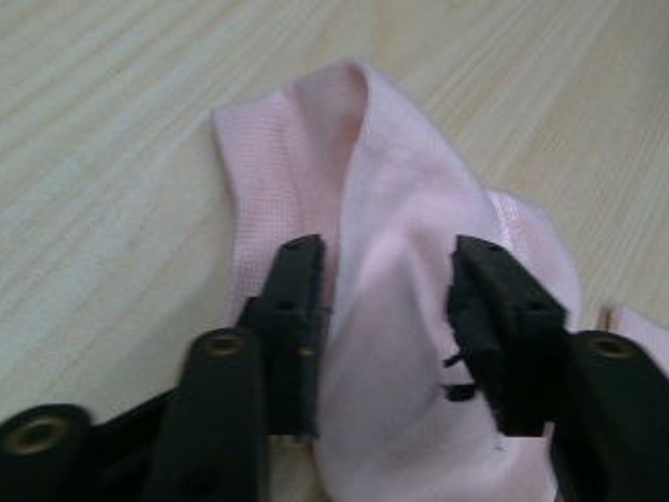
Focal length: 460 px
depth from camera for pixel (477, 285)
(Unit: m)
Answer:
0.08 m
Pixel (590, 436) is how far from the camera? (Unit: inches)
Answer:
2 in
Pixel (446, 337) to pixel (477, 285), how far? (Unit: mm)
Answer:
15 mm
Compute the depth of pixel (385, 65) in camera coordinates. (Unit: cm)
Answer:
15 cm
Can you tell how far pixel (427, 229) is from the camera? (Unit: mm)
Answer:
99 mm
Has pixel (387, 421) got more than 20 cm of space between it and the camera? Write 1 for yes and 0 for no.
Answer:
0
